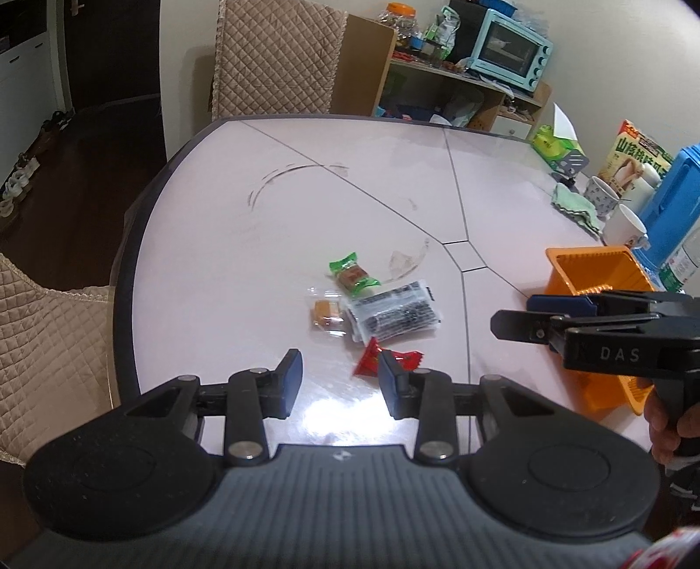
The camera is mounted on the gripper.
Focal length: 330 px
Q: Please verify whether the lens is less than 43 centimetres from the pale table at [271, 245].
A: Yes
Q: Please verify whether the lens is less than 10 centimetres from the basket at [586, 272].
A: No
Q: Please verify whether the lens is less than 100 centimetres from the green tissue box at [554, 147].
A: Yes
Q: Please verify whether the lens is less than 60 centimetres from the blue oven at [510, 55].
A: No
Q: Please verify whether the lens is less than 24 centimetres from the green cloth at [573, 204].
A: No
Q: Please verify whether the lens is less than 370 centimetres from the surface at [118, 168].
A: Yes
